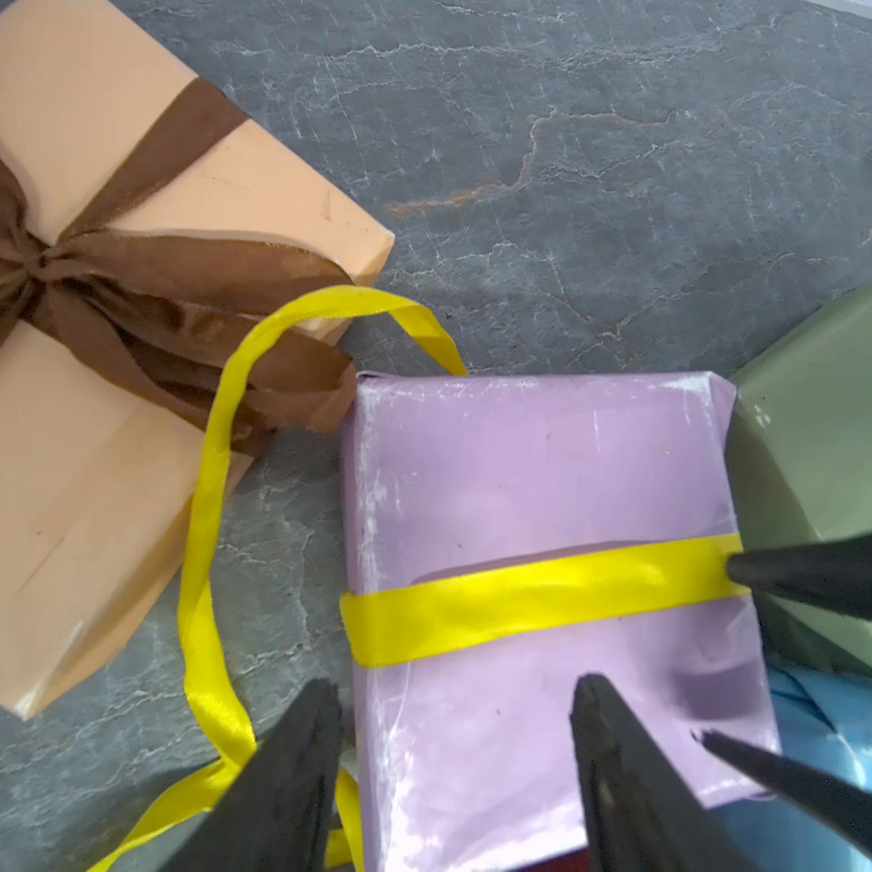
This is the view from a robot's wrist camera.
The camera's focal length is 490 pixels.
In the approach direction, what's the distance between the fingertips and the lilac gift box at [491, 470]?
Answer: Still 6.6 centimetres.
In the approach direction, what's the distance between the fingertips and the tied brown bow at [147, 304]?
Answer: Still 8.0 centimetres.
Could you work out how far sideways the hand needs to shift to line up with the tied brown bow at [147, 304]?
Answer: 8.7 centimetres to the left or so.
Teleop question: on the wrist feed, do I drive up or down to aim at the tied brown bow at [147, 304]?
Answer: Up, as the camera sees it.
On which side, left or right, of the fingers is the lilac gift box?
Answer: Right, as far as I can tell.
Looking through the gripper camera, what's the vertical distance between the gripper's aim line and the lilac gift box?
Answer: It's 1.0 centimetres up.
